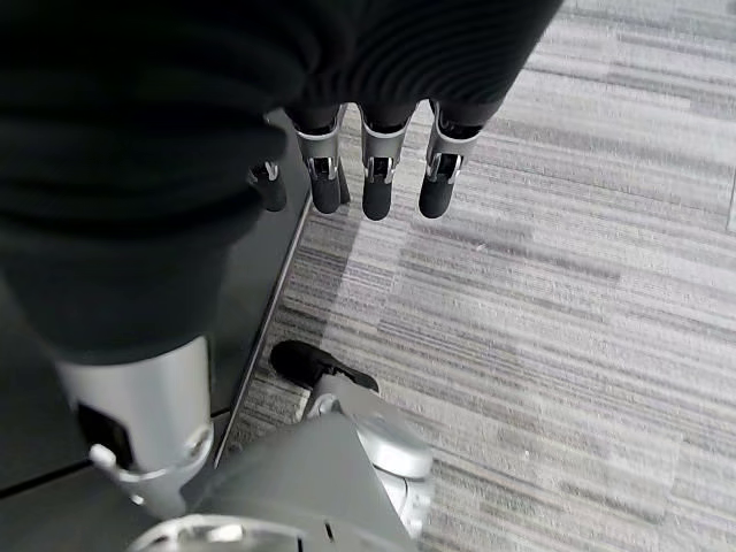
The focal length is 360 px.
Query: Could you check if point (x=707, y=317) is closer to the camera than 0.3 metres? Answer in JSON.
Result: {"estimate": false}
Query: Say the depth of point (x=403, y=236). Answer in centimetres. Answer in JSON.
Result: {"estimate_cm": 61.7}
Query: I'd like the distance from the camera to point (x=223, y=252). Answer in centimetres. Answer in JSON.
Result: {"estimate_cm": 6.8}
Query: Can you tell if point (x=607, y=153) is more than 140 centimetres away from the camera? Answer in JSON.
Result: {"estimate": false}
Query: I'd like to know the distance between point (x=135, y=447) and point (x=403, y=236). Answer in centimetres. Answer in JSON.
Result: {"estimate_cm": 56.5}
